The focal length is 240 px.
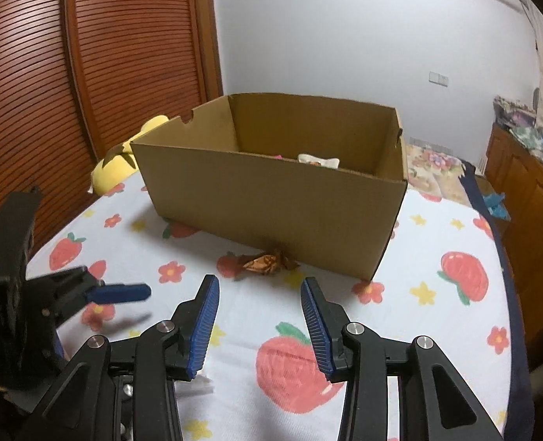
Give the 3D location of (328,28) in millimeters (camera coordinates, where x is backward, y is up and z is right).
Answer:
(-1435, 1532, 477)

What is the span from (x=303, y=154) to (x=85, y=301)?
0.359m

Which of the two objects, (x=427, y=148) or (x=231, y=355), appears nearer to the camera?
(x=231, y=355)

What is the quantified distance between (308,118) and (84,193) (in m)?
0.885

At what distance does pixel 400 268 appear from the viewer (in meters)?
0.240

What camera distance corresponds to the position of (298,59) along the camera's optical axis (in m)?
1.715

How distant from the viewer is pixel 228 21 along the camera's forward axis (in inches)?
64.58

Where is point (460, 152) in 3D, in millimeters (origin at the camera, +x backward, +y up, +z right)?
(-1579, 594, 1685)

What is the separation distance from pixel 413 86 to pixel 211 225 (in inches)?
79.11

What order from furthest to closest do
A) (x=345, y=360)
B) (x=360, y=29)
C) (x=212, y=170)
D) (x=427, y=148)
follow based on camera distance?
(x=427, y=148) → (x=360, y=29) → (x=212, y=170) → (x=345, y=360)

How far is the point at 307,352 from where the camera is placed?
18.2 cm

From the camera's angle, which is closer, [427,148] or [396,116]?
[396,116]

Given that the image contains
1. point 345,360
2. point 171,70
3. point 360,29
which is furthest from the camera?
point 360,29

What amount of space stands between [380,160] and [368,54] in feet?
5.740

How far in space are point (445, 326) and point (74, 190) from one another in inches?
42.93

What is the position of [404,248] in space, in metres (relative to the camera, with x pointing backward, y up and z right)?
(-0.263, -0.034, 0.163)

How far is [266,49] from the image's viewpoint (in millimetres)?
1736

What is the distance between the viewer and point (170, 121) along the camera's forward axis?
1.002ft

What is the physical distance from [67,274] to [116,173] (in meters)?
0.545

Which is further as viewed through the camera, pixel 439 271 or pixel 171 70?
pixel 171 70

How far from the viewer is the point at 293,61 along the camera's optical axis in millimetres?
1736

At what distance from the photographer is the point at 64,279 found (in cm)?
14.6

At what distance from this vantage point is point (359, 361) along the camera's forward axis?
0.063 meters
